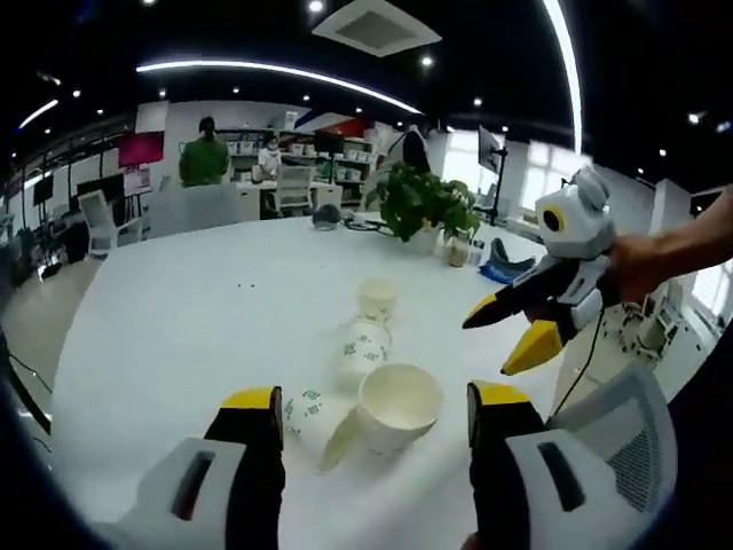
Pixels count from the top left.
the spot at pixel (450, 162) to the spot at pixel (344, 163) straight line (m) = 2.62
less depth (the spot at pixel (450, 162) vs the spot at pixel (565, 207)) = spot at pixel (565, 207)
line length the spot at pixel (565, 207) to the spot at pixel (222, 177) (m) = 2.86
camera-to-spot at pixel (378, 85) distance (m) = 3.63
measured depth of the spot at pixel (341, 372) (m) = 0.28
distance camera to the spot at pixel (222, 177) (m) = 2.13
